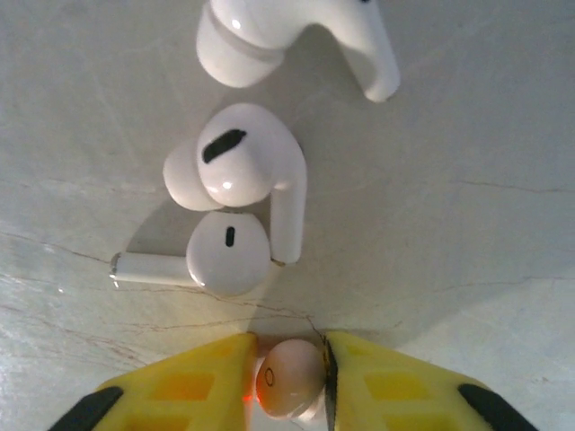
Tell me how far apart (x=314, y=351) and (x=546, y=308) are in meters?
0.061

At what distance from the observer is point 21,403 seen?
3.96 inches

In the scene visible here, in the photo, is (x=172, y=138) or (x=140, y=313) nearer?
(x=172, y=138)

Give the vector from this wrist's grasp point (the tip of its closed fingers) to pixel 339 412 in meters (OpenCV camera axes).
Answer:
(0.010, 0.004, -0.023)

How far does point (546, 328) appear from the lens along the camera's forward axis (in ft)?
0.308

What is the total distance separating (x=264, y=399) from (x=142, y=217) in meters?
0.054

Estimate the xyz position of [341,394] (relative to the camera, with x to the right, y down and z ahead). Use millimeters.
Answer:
(11, 34, 66)

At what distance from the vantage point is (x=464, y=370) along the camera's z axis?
0.334 ft

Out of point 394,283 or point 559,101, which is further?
point 394,283

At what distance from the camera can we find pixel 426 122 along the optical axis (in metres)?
0.063

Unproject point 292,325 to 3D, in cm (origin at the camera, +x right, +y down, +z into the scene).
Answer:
(0.2, 2.7, 8.9)

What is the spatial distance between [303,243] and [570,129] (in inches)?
2.17

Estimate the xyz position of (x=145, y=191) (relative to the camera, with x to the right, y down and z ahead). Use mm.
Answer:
(-26, -5, 68)

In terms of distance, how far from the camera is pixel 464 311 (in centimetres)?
8.9

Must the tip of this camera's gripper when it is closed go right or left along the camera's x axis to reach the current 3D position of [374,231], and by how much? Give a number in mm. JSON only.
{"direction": "right", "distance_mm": 18}

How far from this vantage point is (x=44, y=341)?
0.289 ft

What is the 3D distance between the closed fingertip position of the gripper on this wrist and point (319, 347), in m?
0.008

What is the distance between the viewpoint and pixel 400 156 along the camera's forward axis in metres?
0.066

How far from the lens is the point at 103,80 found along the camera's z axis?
5.7 centimetres

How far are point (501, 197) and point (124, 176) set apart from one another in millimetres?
75

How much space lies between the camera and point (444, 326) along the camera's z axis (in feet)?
0.301

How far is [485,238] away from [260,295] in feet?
0.171

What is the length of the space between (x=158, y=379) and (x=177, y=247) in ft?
0.085

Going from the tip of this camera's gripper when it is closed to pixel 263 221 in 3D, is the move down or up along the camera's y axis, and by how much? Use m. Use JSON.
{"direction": "up", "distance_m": 0.034}
